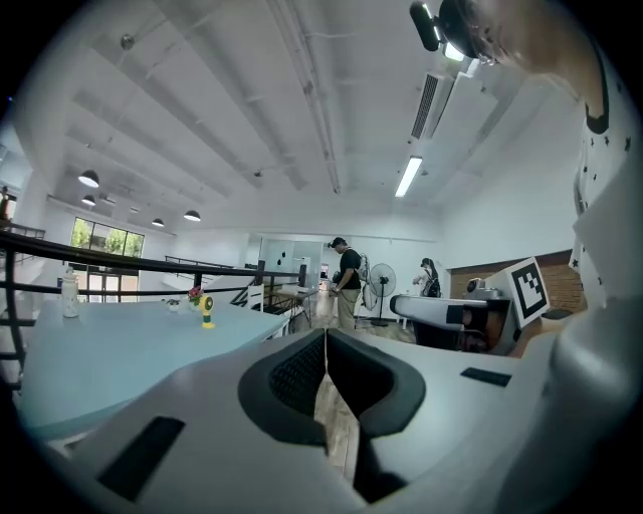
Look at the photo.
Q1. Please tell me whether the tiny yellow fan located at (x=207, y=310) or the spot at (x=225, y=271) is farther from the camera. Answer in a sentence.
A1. Of the tiny yellow fan located at (x=207, y=310) and the spot at (x=225, y=271), the more remote from the camera is the spot at (x=225, y=271).

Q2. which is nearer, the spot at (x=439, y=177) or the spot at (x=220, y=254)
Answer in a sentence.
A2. Of the spot at (x=439, y=177) and the spot at (x=220, y=254), the one in front from the camera's view is the spot at (x=439, y=177).

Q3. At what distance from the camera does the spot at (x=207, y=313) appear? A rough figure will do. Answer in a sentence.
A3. Relative to the camera, the spot at (x=207, y=313) sits at a depth of 2 feet.

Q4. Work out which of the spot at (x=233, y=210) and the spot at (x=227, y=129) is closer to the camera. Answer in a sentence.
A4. Between the spot at (x=233, y=210) and the spot at (x=227, y=129), the one more in the foreground is the spot at (x=227, y=129).

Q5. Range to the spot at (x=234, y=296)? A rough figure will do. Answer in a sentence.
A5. The camera sees the spot at (x=234, y=296) at a depth of 10 feet.

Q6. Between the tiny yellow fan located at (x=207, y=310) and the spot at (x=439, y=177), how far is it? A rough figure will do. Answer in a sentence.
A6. As the crow flies, the spot at (x=439, y=177) to the tiny yellow fan located at (x=207, y=310) is 14 feet.

